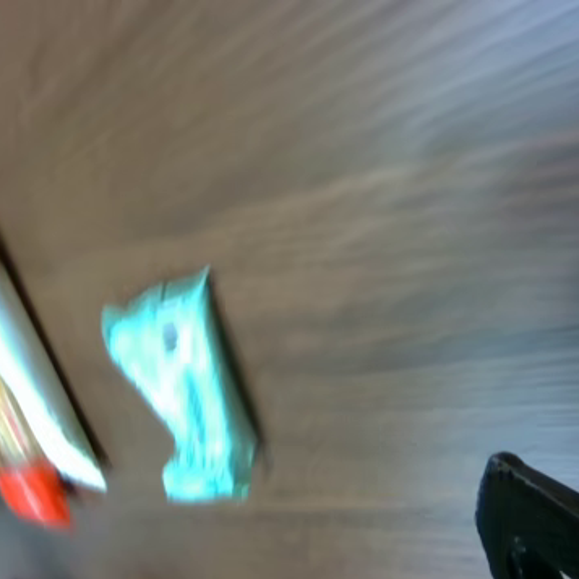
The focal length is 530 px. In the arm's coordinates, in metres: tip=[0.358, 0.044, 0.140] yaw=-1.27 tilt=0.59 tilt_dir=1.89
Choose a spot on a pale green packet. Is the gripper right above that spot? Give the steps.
Pale green packet: pixel (162, 334)
Where the gripper would land: (433, 243)
Gap right in the image ≈ -0.127 m
Gap up in the image ≈ -0.074 m
Image right, in the arm's axes = (cos(yaw), sin(yaw)) = (cos(-1.27), sin(-1.27)) = (0.296, -0.955)
Image up, in the arm's axes = (-sin(yaw), cos(yaw)) = (0.955, 0.296)
Move = gap right × image right + gap up × image up = -0.127 × (0.296, -0.955) + (-0.074) × (0.955, 0.296) = (-0.108, 0.099) m
New position = tip + move = (0.358, 0.044) + (-0.108, 0.099) = (0.250, 0.143) m
Length of the move = √((-0.108)² + 0.099²) = 0.147 m
Lined up (within 0.02 m)? 0.147 ≥ 0.02, so no
